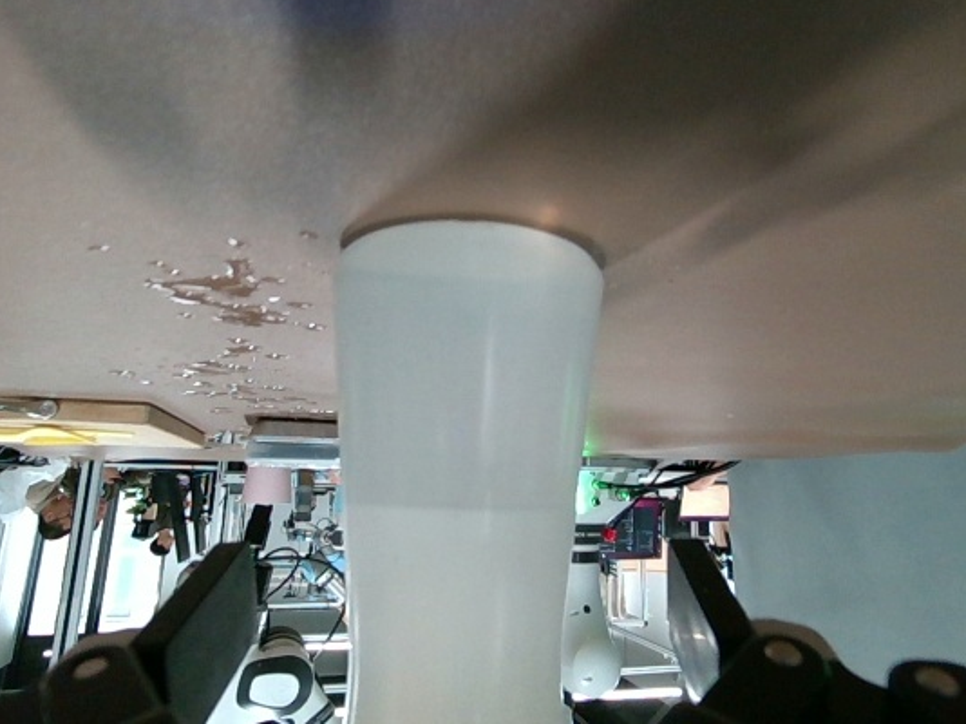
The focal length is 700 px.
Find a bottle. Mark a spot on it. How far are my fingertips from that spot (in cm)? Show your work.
Where the fingertips would meet: at (462, 547), depth ≈ 16.4 cm
Bottle: at (469, 453), depth ≈ 15.2 cm
Ahead = object depth - fingertip depth = 15.2 - 16.4 = -1.2 cm
Right of the fingertips ≈ 0.2 cm
Down from the fingertips ≈ -2.5 cm
Total distance = √(ahead² + right² + down²) = √((-1.2)² + 0.2² + (-2.5)²) = 2.8 cm
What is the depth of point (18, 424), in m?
0.543
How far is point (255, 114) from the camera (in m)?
0.117
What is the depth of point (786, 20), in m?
0.092
